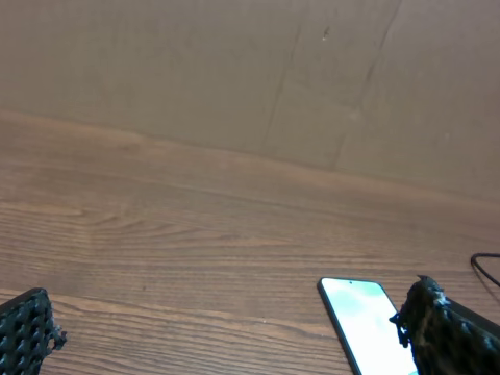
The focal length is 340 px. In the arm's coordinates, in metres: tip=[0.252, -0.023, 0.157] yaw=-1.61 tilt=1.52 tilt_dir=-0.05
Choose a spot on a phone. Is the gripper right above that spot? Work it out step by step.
Phone: pixel (358, 303)
Going straight down, the gripper lands: below the image
Offset right in the image ≈ 0.183 m
Offset up in the image ≈ 0.177 m
Image right, in the arm's axes = (cos(yaw), sin(yaw)) = (cos(-1.61), sin(-1.61)) = (-0.039, -0.999)
Image up, in the arm's axes = (-sin(yaw), cos(yaw)) = (0.999, -0.039)
Move = offset right × image right + offset up × image up = 0.183 × (-0.039, -0.999) + 0.177 × (0.999, -0.039) = (0.170, -0.190) m
New position = tip + move = (0.252, -0.023) + (0.170, -0.190) = (0.422, -0.213) m
Length of the move = √(0.170² + (-0.190)²) = 0.255 m
Lined up (within 0.02 m)? 0.255 ≥ 0.02, so no
